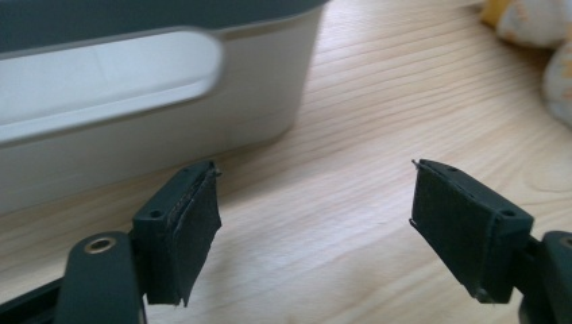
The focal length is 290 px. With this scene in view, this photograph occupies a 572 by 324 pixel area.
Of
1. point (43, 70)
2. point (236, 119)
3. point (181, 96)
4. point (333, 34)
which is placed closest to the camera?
point (181, 96)

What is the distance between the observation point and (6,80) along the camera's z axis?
0.170m

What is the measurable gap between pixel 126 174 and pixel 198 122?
47mm

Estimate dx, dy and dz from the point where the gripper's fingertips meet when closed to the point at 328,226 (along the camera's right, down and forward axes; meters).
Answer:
(0.010, 0.022, 0.023)

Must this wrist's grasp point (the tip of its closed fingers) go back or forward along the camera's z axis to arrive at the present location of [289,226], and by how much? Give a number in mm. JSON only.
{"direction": "forward", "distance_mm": 22}

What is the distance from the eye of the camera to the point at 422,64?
0.204m

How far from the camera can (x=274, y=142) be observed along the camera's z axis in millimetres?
160

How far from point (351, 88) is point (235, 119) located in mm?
88

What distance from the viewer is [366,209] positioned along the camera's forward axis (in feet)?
0.466

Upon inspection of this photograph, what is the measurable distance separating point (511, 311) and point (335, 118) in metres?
0.116

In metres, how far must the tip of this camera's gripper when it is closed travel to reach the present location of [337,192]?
0.037

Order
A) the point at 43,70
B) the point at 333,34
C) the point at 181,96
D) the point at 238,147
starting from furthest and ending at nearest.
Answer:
the point at 333,34
the point at 43,70
the point at 238,147
the point at 181,96

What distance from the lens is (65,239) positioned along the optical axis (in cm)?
12.5

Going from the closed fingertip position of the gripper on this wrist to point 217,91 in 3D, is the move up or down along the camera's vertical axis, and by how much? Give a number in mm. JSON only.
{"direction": "up", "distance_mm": 35}

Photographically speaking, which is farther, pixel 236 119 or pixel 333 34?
pixel 333 34

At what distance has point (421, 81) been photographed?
194 millimetres

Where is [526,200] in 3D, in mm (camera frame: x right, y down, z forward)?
(125, 20, 151)

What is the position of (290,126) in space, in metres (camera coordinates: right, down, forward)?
(0.002, -0.020, 0.164)

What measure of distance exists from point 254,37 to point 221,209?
0.254ft

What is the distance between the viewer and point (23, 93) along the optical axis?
0.546 feet

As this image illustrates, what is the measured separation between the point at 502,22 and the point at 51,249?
0.994 feet

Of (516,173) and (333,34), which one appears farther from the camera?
(333,34)

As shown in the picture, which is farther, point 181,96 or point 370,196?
point 370,196

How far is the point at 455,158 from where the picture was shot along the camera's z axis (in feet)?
0.532

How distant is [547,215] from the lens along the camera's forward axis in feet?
0.482

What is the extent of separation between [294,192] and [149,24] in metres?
0.093

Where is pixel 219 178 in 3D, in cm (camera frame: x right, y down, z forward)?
(-3.3, 0.8, 14.6)
